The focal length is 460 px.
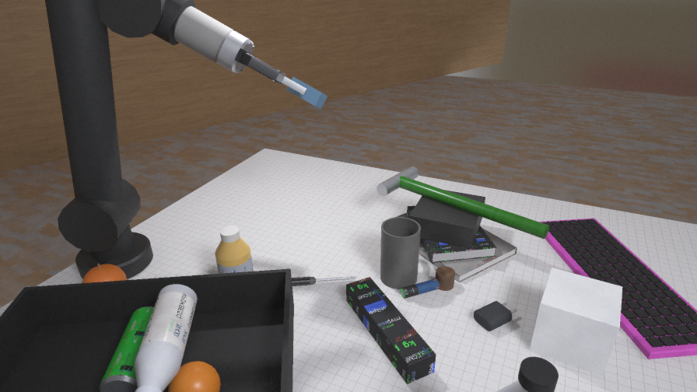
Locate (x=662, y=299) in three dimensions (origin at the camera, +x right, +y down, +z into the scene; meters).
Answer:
(0.501, 0.164, 0.731)

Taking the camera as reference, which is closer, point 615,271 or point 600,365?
point 600,365

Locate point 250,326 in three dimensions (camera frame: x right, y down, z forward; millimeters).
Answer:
(-153, 202, 712)

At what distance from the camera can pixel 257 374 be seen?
24.81 inches

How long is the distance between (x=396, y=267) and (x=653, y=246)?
526 mm

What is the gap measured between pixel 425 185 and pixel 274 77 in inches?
15.01

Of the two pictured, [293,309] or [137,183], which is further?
[137,183]

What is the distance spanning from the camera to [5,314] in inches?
25.18

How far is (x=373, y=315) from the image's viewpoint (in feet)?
2.237

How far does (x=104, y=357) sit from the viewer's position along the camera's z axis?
0.662m

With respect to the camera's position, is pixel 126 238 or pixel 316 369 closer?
pixel 316 369

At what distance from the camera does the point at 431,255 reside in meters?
0.825

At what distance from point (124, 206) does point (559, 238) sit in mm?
810

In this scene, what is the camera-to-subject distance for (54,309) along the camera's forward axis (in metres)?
0.707

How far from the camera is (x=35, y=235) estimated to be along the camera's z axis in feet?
7.147

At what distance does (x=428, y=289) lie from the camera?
2.531 feet

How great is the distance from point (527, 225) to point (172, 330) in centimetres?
57.3
